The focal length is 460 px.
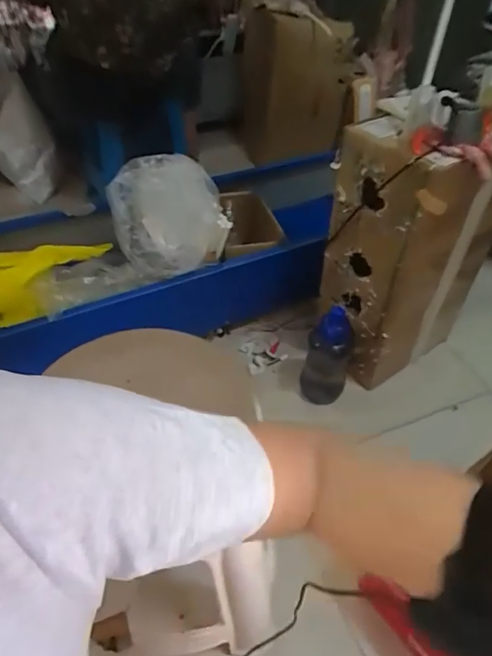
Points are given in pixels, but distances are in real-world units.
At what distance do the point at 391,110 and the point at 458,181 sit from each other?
0.822ft

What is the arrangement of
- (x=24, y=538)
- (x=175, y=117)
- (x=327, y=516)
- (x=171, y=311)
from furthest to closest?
(x=175, y=117) > (x=171, y=311) > (x=327, y=516) > (x=24, y=538)

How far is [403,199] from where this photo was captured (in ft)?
2.595

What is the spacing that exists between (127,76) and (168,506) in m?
1.283

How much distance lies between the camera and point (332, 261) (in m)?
1.004

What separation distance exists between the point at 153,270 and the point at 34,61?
4.223 ft

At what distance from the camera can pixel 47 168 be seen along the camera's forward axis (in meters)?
1.778

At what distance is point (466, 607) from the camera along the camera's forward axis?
0.248 m

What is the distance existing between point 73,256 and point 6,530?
914 mm

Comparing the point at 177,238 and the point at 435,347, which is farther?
the point at 435,347

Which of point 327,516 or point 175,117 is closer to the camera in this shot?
point 327,516

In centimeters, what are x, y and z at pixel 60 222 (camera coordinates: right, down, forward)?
(-51.5, -29.3, 127.6)

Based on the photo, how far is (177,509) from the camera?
21.7 cm

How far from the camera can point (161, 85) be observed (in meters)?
1.217

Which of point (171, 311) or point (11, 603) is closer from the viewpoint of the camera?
point (11, 603)

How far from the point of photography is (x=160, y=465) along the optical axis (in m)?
0.216

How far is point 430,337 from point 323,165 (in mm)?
607

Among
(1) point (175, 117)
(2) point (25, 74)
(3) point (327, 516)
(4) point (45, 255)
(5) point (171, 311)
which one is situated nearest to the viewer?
(3) point (327, 516)

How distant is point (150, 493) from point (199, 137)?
210.9 cm

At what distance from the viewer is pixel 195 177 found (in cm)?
102.5

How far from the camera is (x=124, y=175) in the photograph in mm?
955

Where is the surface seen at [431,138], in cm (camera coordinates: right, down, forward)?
(32.3, -32.9, 80.0)

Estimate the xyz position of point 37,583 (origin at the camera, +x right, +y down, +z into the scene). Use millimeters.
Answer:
(-83, 102, 183)
